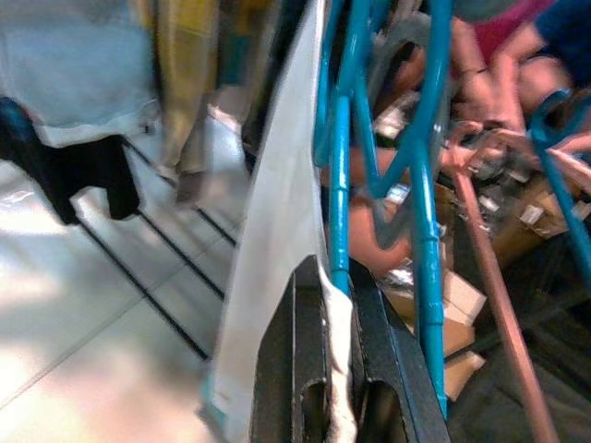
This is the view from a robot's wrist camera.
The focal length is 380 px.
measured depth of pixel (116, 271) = 95.0 cm.
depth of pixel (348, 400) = 6.6 cm.
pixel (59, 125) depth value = 42.3 cm.
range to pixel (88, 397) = 79.2 cm.
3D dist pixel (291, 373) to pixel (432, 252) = 3.9 cm.
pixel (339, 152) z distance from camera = 10.4 cm.
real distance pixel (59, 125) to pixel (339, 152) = 43.0 cm.
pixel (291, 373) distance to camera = 6.3 cm.
